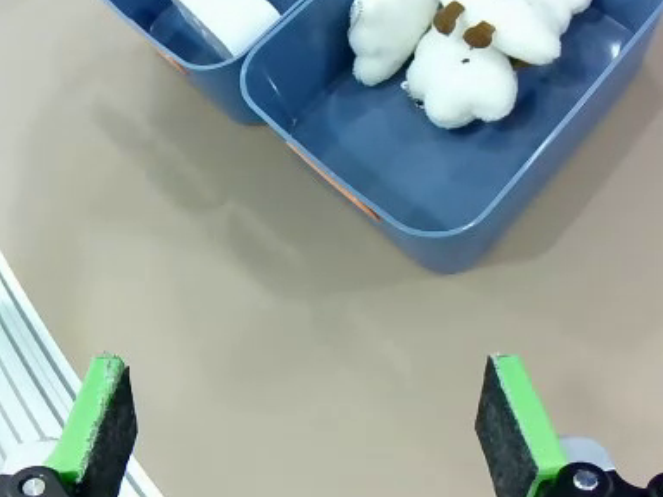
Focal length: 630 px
quick check: the spot at (x=389, y=496) or the spot at (x=221, y=166) closer to cam? The spot at (x=389, y=496).
The spot at (x=104, y=161) vs the spot at (x=44, y=468): is the first one farther from the camera? Return a boolean. True
What's the z-distance of the spot at (x=553, y=230) from the camera, in m? Roughly 0.421 m.
What's the camera's distance to the spot at (x=199, y=118), in m? Roughly 0.523 m.
Looking at this photo, what's the depth of the spot at (x=183, y=252), in m? Roughly 0.480 m.
For the log: distance between the spot at (x=199, y=118) and the spot at (x=221, y=166), in m? Roughly 0.057 m.
